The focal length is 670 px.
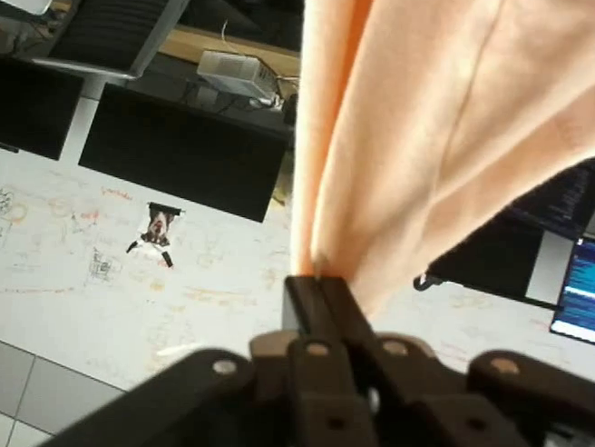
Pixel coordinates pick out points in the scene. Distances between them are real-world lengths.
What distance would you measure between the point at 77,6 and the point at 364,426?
7.553ft

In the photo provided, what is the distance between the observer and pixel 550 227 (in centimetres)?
237.1

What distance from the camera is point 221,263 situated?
279.8 cm

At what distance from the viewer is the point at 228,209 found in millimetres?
2665

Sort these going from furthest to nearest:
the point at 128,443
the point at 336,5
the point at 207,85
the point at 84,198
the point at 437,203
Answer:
the point at 84,198 → the point at 207,85 → the point at 437,203 → the point at 336,5 → the point at 128,443

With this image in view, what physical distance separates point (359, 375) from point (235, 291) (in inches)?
105.46

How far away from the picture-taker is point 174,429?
100 mm

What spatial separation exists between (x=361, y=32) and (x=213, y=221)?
2.68 m

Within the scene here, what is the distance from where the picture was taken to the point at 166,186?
2.70 metres

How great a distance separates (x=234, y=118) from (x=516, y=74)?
102.25 inches

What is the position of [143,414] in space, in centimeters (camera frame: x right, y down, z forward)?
(-2.4, 3.0, 10.3)

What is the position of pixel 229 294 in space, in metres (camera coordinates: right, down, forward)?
(-0.286, 0.300, 2.783)

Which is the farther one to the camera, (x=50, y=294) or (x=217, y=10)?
(x=50, y=294)

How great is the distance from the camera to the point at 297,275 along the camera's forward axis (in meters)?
0.17

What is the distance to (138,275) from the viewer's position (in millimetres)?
2830

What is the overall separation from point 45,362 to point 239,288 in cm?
93.6

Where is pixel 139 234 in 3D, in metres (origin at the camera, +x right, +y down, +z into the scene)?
(-0.692, 0.050, 2.845)

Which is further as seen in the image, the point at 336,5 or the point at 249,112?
the point at 249,112

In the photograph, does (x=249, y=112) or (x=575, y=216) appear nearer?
(x=575, y=216)

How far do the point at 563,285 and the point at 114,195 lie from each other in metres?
1.80

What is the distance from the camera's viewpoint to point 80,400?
9.128 ft

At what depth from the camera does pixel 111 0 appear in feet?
6.91

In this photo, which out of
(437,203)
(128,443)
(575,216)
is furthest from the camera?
(575,216)
